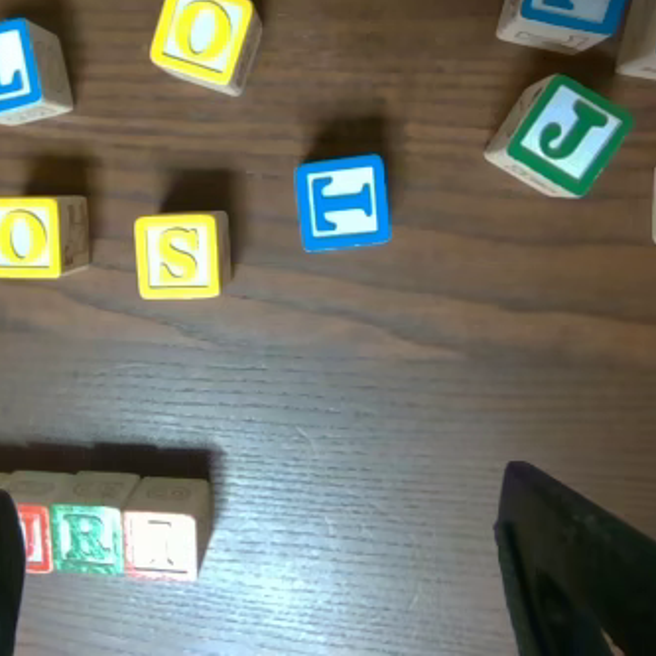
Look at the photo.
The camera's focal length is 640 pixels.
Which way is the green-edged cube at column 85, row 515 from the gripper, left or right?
Left.
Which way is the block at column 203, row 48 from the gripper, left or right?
Left.
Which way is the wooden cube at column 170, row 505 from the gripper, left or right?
Left.
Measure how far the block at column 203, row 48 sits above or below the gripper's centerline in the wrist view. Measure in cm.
5.8 cm up.
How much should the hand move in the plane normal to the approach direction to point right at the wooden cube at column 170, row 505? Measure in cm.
2.9 cm left / 11.0 cm down.
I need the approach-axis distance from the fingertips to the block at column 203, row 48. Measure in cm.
16.1 cm.
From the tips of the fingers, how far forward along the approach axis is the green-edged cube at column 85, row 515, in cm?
12.4 cm.
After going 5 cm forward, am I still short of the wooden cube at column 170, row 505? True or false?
True.
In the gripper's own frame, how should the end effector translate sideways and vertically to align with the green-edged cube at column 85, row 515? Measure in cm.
6.2 cm left / 11.4 cm down.
